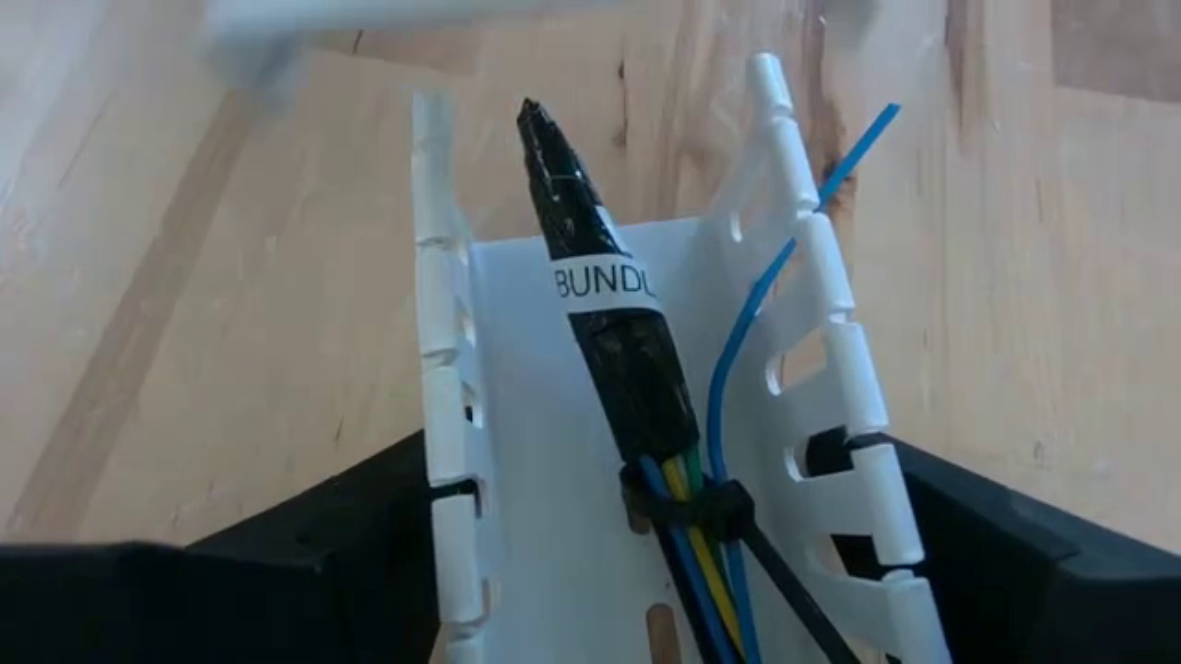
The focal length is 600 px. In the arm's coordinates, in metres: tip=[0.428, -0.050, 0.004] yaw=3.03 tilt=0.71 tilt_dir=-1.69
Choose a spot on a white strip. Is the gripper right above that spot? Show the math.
White strip: pixel (600, 283)
Going straight down, the gripper lands at: (650, 442)
Error right in the image ≈ -0.009 m
Error up in the image ≈ 0.018 m
Image right, in the arm's axes = (cos(yaw), sin(yaw)) = (cos(3.03), sin(3.03)) = (-0.994, 0.111)
Image up, in the arm's axes = (-sin(yaw), cos(yaw)) = (-0.111, -0.994)
Move = error right × image right + error up × image up = -0.009 × (-0.994, 0.111) + 0.018 × (-0.111, -0.994) = (0.007, -0.019) m
Target = tip + move = (0.428, -0.050) + (0.007, -0.019) = (0.435, -0.069) m
Distance to move = √(0.007² + (-0.019)²) = 0.02025 m
Lined up (within 0.02 m)? 0.02025 ≥ 0.02, so no
